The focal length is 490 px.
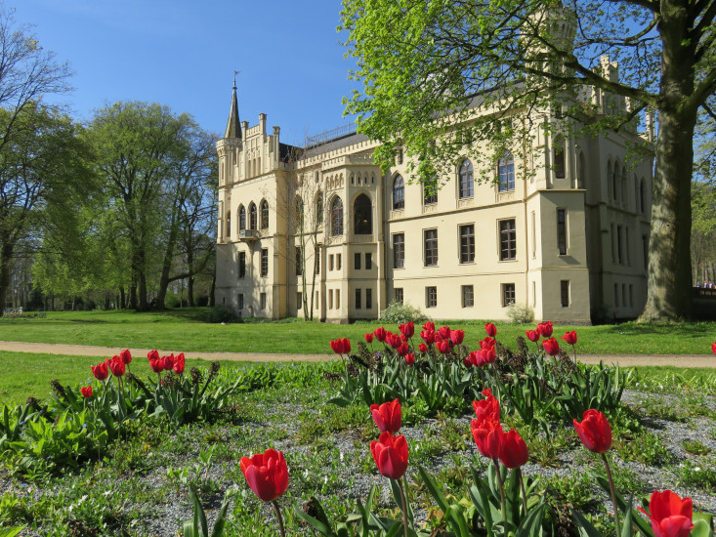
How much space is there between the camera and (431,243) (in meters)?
29.3

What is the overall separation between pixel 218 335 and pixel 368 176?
56.0 ft

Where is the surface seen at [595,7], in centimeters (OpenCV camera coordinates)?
(761, -837, 1553)

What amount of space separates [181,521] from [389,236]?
28.4m

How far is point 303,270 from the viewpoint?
3180 cm

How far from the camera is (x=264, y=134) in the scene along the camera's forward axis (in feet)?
120

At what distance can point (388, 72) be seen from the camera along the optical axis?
14.0 meters

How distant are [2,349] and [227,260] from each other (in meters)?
25.2

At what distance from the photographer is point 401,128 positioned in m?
15.4

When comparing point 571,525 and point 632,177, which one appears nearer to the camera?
point 571,525

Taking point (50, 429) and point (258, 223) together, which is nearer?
point (50, 429)

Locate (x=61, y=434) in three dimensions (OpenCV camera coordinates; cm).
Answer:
(-246, 138, 406)

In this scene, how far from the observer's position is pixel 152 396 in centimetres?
515

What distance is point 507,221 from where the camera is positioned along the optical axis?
26.1m

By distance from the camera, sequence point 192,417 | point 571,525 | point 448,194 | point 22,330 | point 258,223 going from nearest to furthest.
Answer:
point 571,525 → point 192,417 → point 22,330 → point 448,194 → point 258,223

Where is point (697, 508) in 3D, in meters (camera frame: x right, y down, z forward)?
(1.96, 1.38, 2.78)

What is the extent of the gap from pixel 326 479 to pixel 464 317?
24455mm

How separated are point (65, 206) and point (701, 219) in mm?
38325

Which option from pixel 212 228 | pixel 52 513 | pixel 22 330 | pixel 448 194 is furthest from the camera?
pixel 212 228

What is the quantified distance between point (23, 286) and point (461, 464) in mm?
73664

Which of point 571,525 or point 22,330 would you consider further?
point 22,330

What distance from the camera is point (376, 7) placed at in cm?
1370

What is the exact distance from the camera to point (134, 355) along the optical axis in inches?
480
